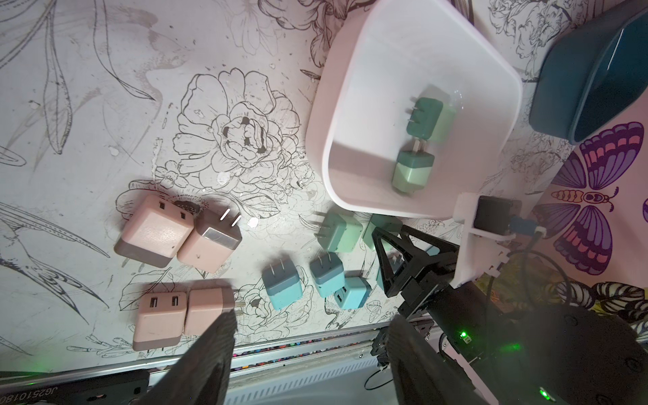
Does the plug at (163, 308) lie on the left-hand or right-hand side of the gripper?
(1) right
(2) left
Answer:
2
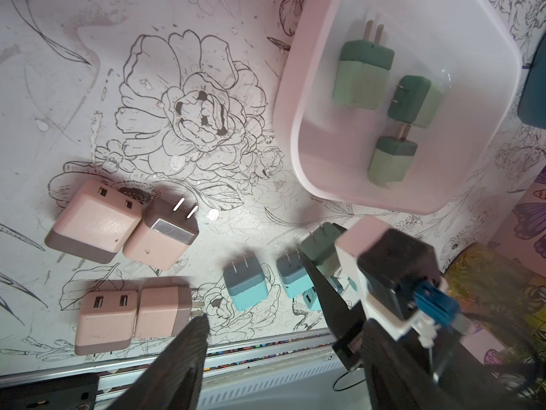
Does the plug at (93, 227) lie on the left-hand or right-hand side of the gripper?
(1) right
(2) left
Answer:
2
